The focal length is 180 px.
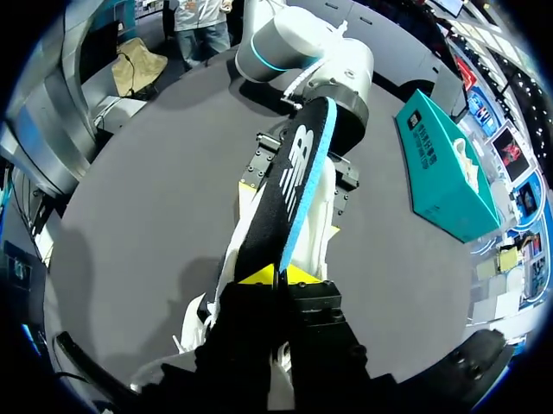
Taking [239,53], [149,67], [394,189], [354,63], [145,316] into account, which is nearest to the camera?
[145,316]

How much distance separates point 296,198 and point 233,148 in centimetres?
20.4

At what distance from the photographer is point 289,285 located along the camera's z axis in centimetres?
8.5

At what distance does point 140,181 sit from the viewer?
21.2 cm

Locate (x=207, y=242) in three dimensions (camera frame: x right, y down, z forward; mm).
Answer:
(-87, 53, 203)

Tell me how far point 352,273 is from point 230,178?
0.711 ft

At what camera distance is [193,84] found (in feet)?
1.092

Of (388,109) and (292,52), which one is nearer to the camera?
(292,52)

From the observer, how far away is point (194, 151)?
255mm

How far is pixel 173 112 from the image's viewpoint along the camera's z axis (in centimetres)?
28.2

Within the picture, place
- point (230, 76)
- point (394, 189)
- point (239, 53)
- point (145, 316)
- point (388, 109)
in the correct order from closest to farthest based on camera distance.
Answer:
point (145, 316) → point (239, 53) → point (394, 189) → point (230, 76) → point (388, 109)

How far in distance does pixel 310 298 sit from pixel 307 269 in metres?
0.057

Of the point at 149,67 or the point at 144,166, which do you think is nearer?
the point at 144,166

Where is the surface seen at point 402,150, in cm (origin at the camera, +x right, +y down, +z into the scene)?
(32.2, -12.7, 39.4)

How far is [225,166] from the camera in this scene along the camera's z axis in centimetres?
25.5

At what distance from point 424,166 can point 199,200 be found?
43.3 centimetres

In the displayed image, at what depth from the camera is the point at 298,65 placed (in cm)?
24.5

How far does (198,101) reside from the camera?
0.309 metres

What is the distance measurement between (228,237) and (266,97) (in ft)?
0.993

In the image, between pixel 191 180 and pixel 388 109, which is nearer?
pixel 191 180

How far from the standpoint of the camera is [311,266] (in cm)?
12.9

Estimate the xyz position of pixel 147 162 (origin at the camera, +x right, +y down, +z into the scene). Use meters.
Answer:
(-0.208, -0.056, 0.228)

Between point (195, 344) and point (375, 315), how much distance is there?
0.778 feet
